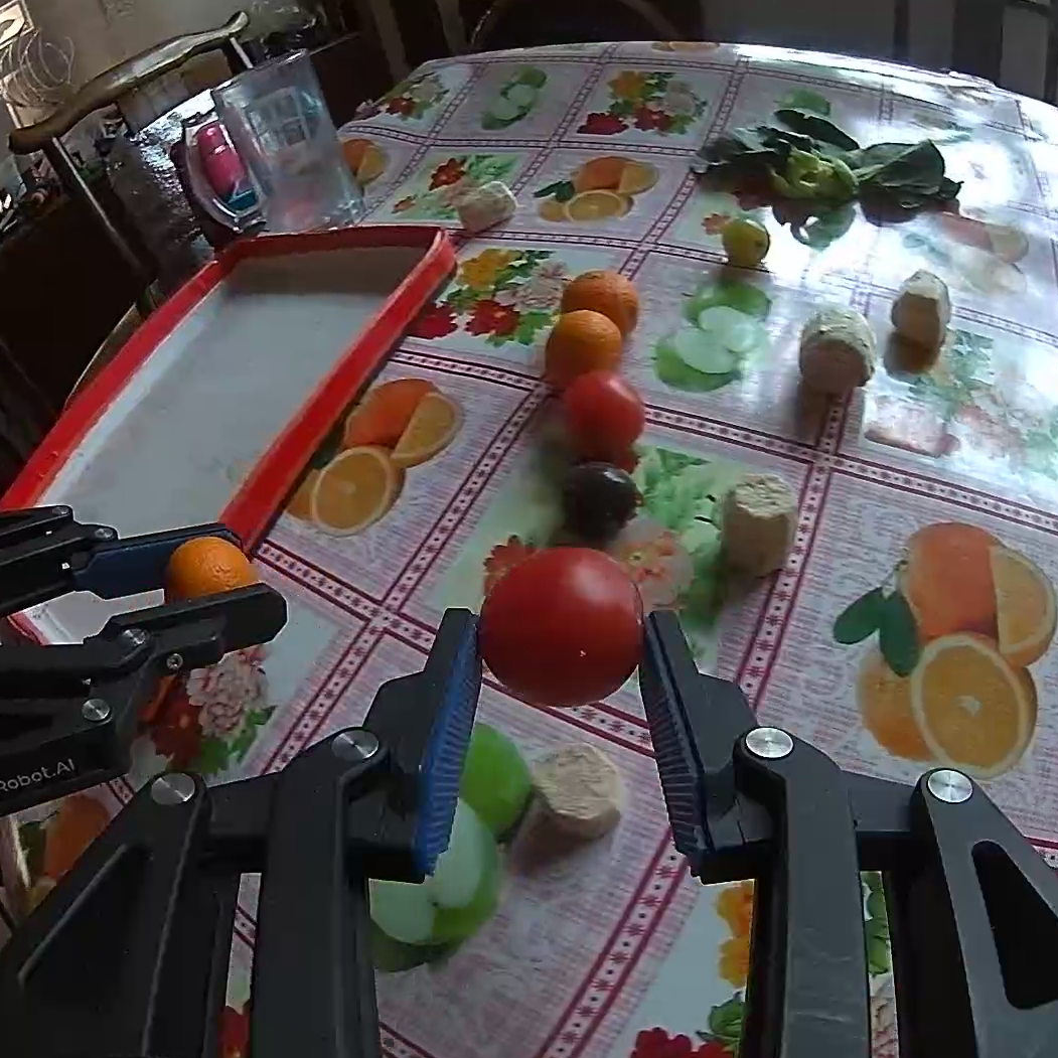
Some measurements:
**Question:** which way does the orange at column 972, row 699 need to move to get to the green fruit at column 497, row 785? left or right?
**Answer:** left

**Question:** Tell me the move, in the camera's own directions (left/right, up/down, forward/back), that brings the tomato at column 559, row 626 to where the orange at column 972, row 699 is.
**Answer:** right by 122 millimeters; down by 40 millimeters; forward by 36 millimeters

**Question:** The green fruit at column 497, row 785 is where the tomato at column 559, row 626 needs to go. Does it have to move closer to the camera or farther from the camera?
**Answer:** farther

**Question:** Suppose the fingers open to 70 millimeters. Is the tomato at column 559, row 626 narrow enough to slip between them? Reply YES or NO.
**Answer:** YES

**Question:** To get to the tomato at column 559, row 626, what vertical direction in the photo does the green fruit at column 497, row 785 need to move in?
**Answer:** up

